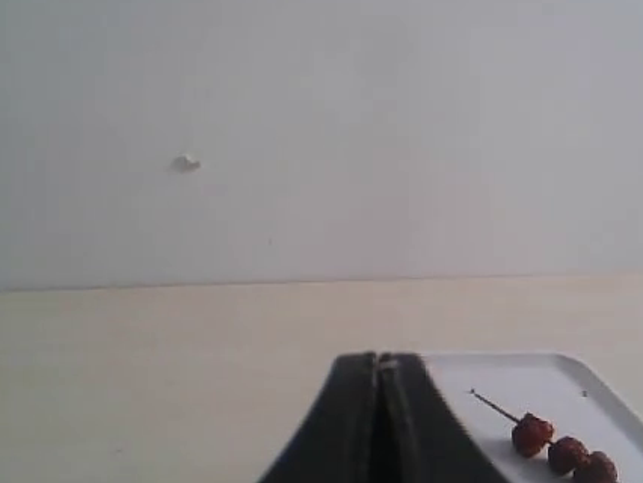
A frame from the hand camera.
Of the point at x=26, y=408 and the point at x=352, y=455, the one nearer the lens is the point at x=352, y=455.
Of the point at x=56, y=186 and the point at x=539, y=215, the one nearer the lens is the point at x=56, y=186.
Of the point at x=151, y=24 and the point at x=527, y=27, the one nearer the lens is the point at x=151, y=24.
